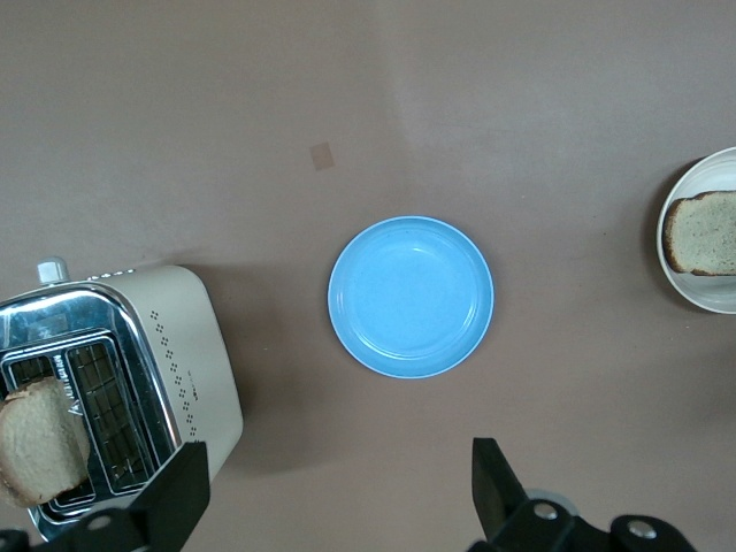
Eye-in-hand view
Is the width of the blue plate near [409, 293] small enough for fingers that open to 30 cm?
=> Yes.
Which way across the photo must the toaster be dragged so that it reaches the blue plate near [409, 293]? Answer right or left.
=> right
